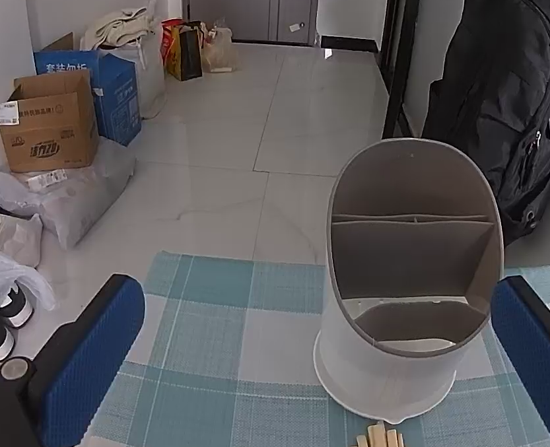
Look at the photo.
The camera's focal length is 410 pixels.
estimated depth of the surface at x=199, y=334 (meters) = 0.337
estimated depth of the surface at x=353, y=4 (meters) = 2.160
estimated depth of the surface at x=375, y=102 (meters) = 1.734
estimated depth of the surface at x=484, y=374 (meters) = 0.301
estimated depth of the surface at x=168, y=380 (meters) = 0.299
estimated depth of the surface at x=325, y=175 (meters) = 1.273
